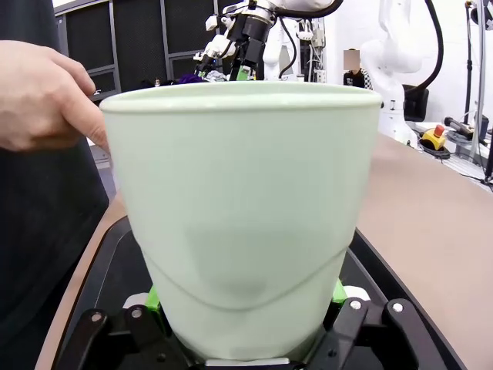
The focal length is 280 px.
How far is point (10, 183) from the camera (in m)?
0.215
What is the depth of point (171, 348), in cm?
7.7
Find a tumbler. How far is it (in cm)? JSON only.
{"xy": [246, 209], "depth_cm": 5.7}
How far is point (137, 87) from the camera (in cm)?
416.9
